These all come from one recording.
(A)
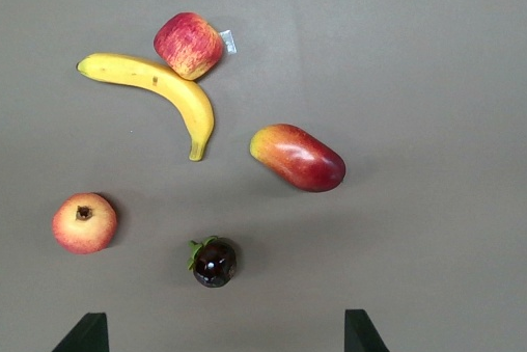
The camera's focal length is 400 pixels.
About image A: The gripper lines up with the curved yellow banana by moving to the left.
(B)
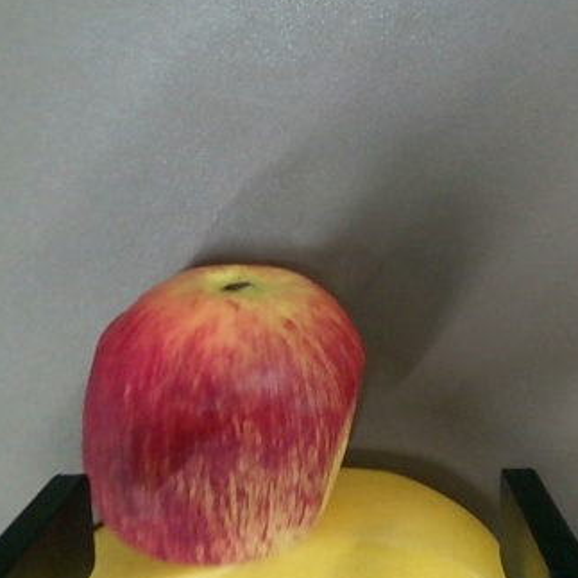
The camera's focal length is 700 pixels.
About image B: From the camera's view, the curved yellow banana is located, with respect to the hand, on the right.
